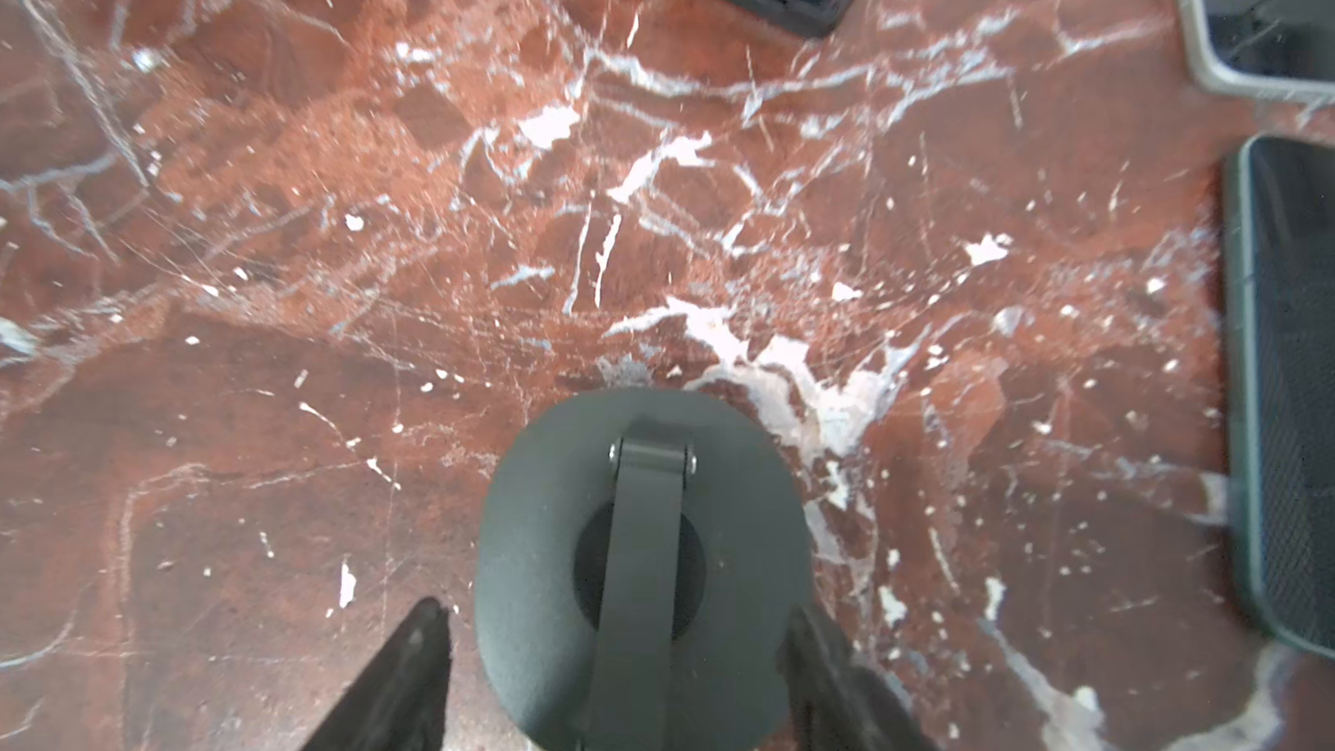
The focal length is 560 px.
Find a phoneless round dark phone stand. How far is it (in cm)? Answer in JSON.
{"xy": [644, 547], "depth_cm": 11.8}
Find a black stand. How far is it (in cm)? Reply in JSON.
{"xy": [803, 16], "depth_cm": 20.8}
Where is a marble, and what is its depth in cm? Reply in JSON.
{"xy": [262, 222], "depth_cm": 20.3}
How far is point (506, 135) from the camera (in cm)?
20.9
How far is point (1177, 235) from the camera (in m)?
0.183
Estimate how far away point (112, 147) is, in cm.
21.7
